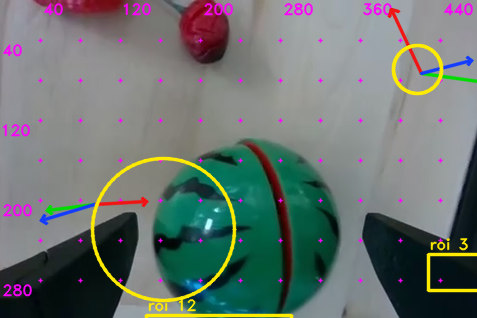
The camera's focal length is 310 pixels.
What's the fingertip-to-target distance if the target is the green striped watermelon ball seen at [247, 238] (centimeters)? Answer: 3.0 cm
